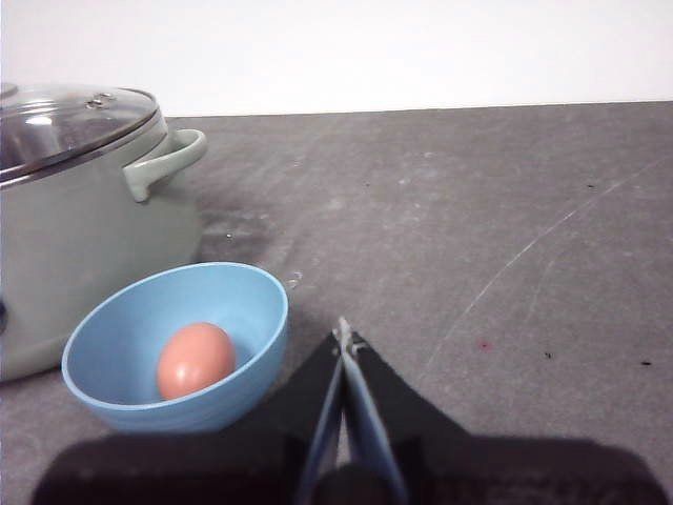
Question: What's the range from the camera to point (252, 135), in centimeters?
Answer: about 73.2 centimeters

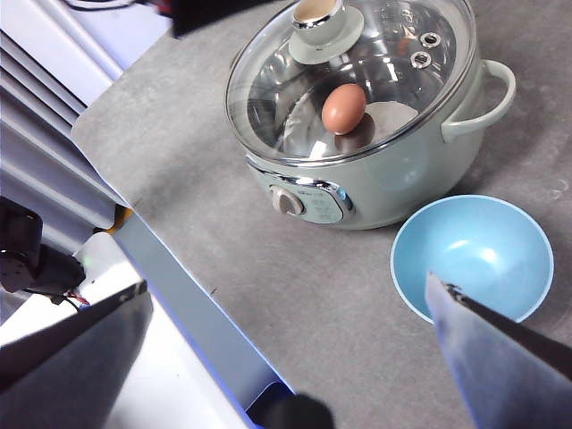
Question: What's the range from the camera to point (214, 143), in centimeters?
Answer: about 60.8 centimeters

